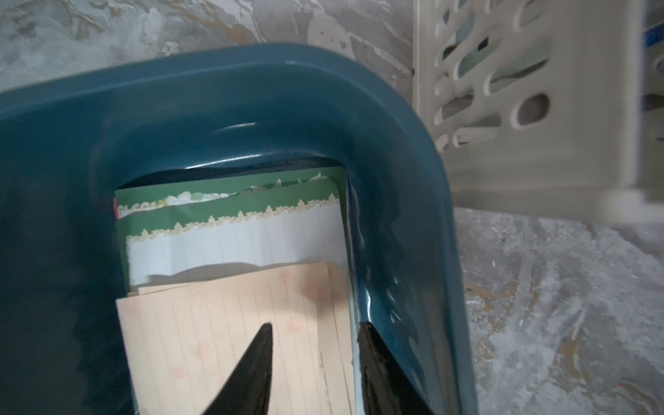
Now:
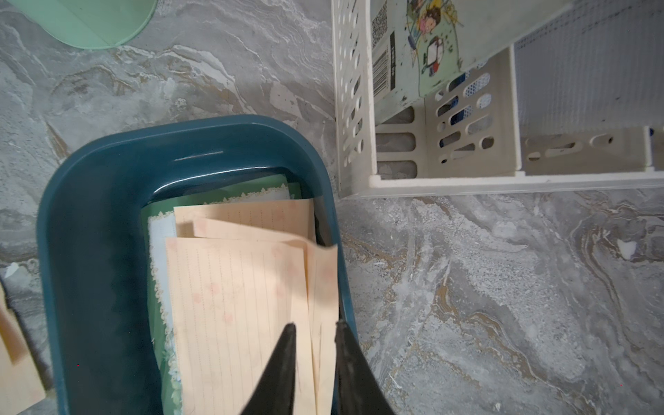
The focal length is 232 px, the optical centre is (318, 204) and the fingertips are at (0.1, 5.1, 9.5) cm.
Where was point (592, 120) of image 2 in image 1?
out of view
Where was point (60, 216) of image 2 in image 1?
out of view
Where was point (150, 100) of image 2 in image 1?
[126, 46]
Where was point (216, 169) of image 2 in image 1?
[223, 154]
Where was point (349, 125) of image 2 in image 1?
[463, 76]
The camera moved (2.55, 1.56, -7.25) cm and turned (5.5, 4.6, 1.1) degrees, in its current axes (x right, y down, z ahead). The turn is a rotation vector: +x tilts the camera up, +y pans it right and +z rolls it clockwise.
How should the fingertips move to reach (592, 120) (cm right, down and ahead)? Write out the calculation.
In image 1: out of view, so can't triangulate
Depth: about 14.1 cm
Right of the camera: about 16.7 cm
Down from the camera: about -4.8 cm
From the fingertips = (right, down, depth) - fingertips = (16.7, -4.8, 14.1) - (0.1, 5.1, 9.5) = (16.6, -9.9, 4.6) cm
Would closing now pinch that exact spot? no
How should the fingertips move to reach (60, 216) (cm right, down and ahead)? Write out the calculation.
In image 1: out of view, so can't triangulate
Depth: about 13.4 cm
Right of the camera = (x - centre x) * depth / focal length = (60 - 318) * 13.4 / 232 = -14.9 cm
Down from the camera = (y - centre y) * depth / focal length = (216 - 204) * 13.4 / 232 = 0.7 cm
From the fingertips = (right, down, depth) - fingertips = (-14.9, 0.7, 13.4) - (0.1, 5.1, 9.5) = (-15.0, -4.4, 3.9) cm
Would closing now pinch that exact spot? no
